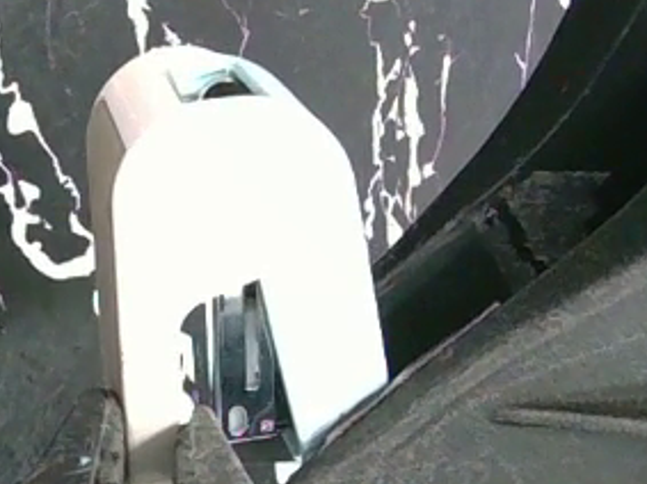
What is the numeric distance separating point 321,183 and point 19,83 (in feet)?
0.302

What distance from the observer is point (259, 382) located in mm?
144

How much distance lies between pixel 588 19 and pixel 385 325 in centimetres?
6.4

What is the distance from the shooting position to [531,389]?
14.9cm

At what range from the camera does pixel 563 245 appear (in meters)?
0.176

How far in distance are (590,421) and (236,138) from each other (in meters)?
0.068

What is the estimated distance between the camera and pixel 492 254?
175mm

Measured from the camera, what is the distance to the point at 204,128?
0.391 ft

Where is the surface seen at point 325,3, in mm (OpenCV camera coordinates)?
(-1, -65, 280)

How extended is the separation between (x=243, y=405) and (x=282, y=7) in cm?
14.5

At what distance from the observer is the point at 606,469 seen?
0.157 meters

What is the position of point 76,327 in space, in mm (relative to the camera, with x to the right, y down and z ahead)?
(-56, 19, 219)

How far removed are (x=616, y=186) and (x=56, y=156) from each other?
0.358ft

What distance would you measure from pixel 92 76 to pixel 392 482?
112mm

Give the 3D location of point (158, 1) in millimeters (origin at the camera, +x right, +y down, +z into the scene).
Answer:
(-38, -54, 224)

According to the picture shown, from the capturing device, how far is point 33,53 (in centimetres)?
19.5

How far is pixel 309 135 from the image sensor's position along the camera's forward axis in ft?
0.411

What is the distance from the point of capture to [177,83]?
12.6cm
